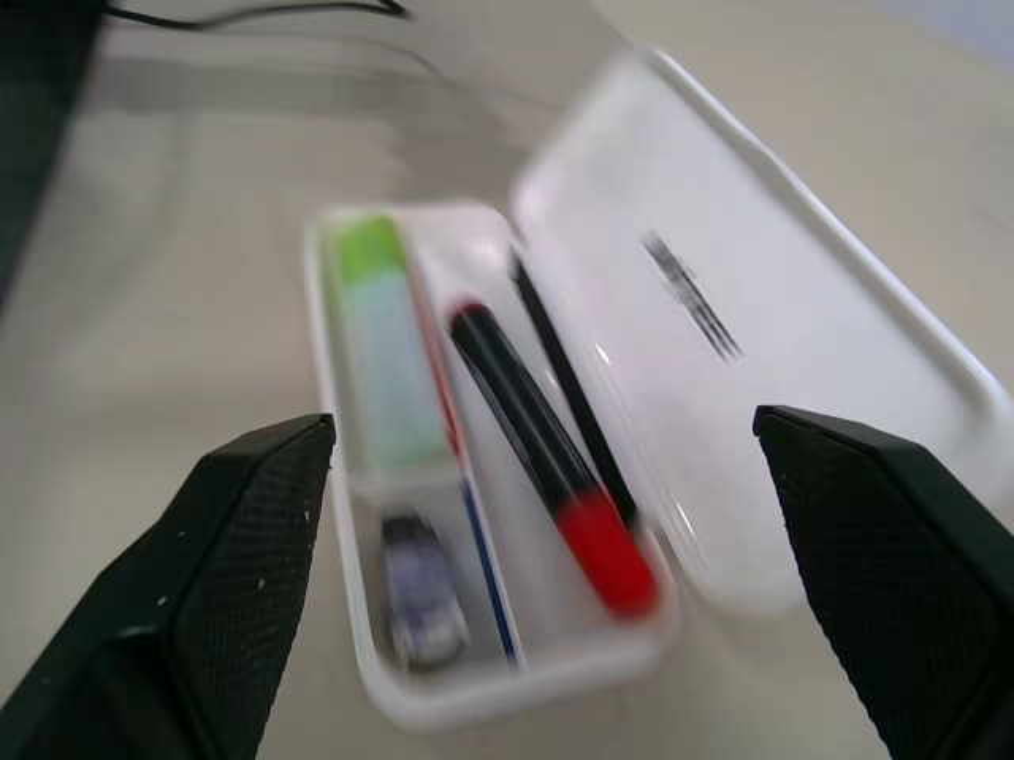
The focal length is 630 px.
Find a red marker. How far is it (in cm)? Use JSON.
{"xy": [582, 510], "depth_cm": 17.7}
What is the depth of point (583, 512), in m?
0.176
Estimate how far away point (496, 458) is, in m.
0.205
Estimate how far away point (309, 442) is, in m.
0.091
